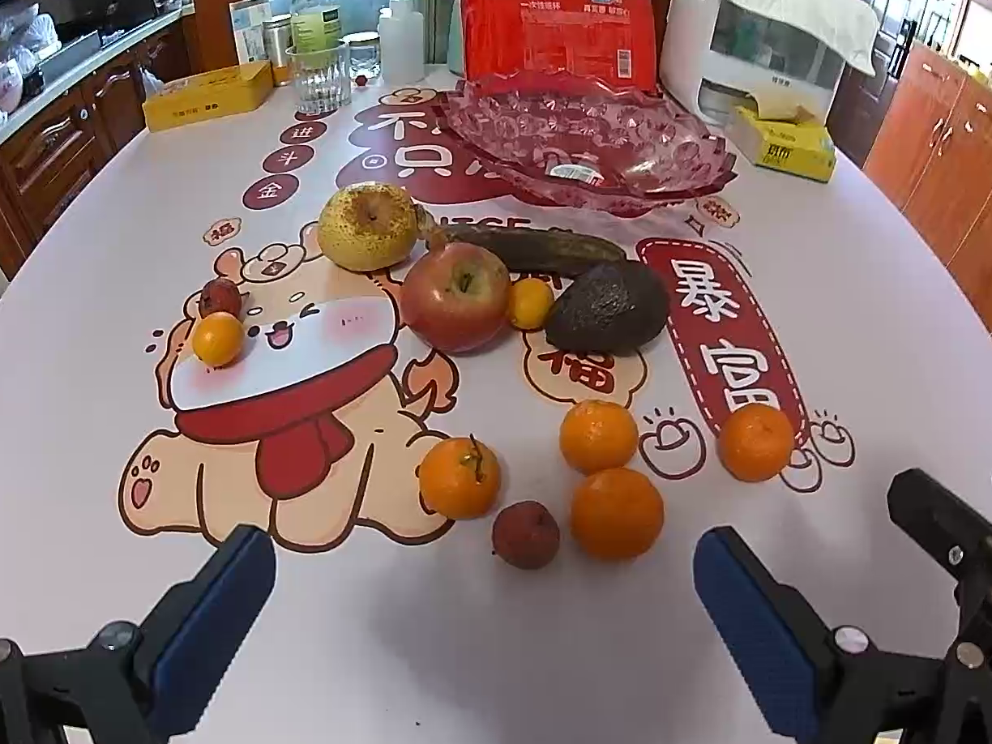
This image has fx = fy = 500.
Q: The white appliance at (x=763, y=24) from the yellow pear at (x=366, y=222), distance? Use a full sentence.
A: The straight-line distance between the white appliance at (x=763, y=24) and the yellow pear at (x=366, y=222) is 59.9 centimeters.
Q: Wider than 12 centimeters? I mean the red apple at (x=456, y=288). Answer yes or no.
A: no
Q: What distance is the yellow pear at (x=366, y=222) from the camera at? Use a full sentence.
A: The yellow pear at (x=366, y=222) has a depth from the camera of 31.2 centimeters.
